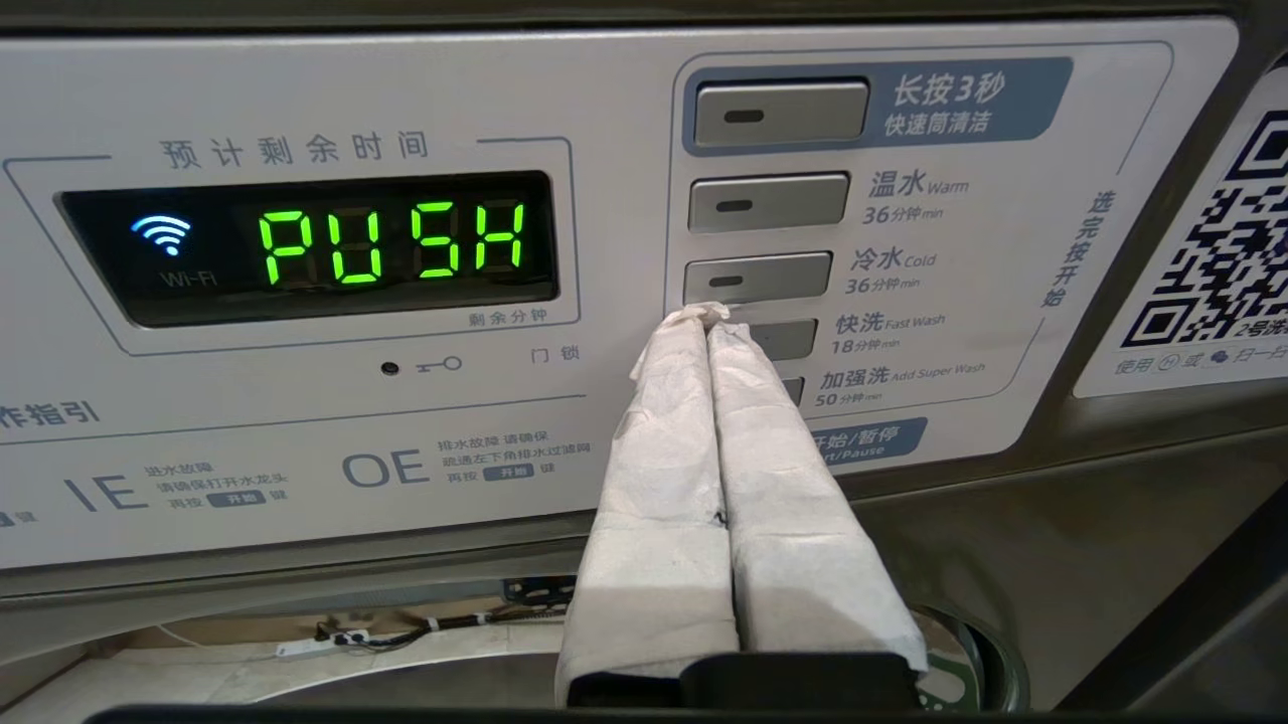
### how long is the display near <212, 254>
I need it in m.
I'd guess 0.069 m.

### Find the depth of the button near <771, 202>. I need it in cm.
Approximately 10.5 cm.

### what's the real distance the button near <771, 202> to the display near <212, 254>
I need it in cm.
It's about 8.7 cm.

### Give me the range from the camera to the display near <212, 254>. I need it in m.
It's roughly 0.099 m from the lens.

